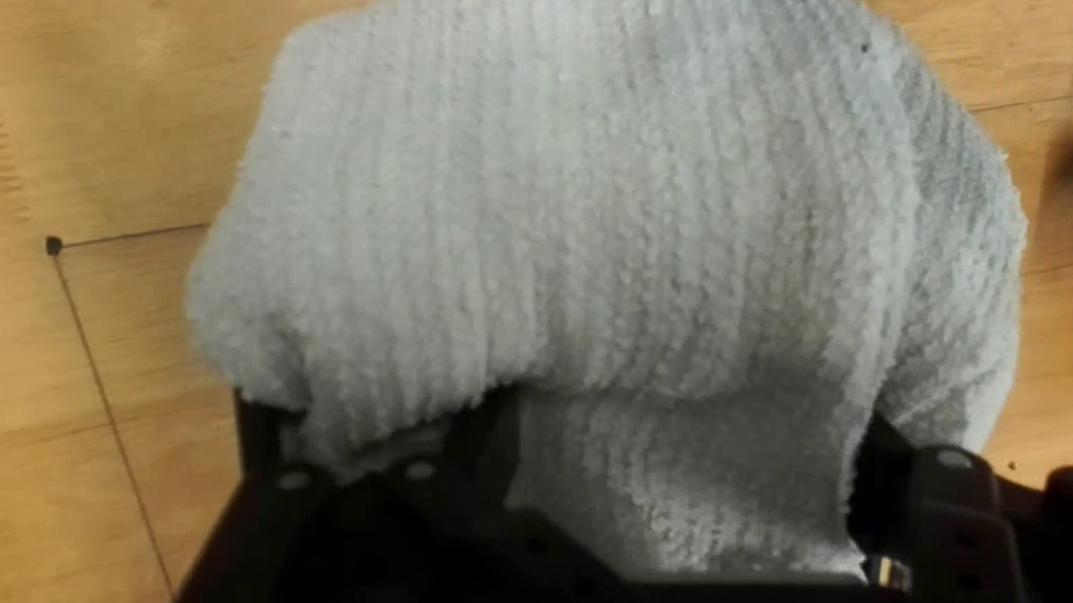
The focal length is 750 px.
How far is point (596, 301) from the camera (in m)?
0.13
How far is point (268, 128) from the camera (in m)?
0.14
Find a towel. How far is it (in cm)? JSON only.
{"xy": [625, 189], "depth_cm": 12.6}
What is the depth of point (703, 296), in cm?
12.7
